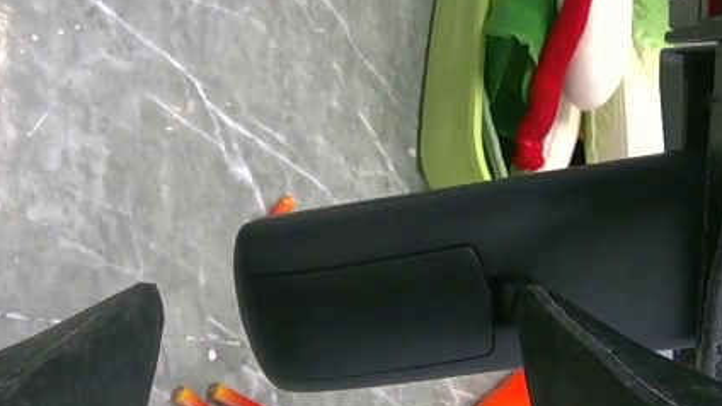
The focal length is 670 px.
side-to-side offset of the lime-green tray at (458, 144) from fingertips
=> 8.1 centimeters right, approximately.
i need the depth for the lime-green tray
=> Somewhere near 53.2 centimeters.
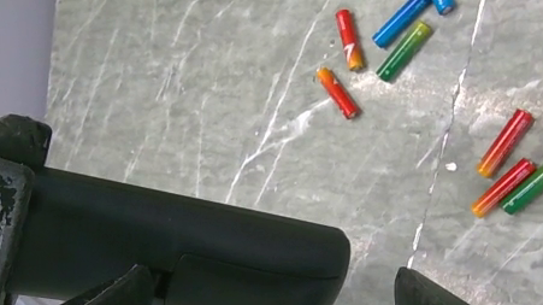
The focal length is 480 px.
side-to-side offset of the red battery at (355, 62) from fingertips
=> 5.1 centimeters right, approximately.
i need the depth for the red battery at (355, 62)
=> Somewhere near 33.1 centimeters.
